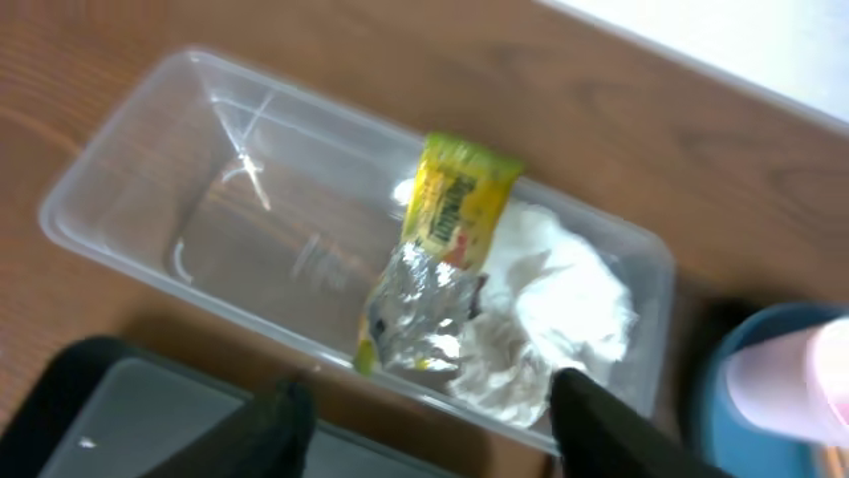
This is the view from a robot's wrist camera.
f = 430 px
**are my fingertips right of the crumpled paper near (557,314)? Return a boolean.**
false

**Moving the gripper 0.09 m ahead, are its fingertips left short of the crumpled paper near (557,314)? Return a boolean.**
true

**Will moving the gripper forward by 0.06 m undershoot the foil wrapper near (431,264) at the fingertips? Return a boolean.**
true

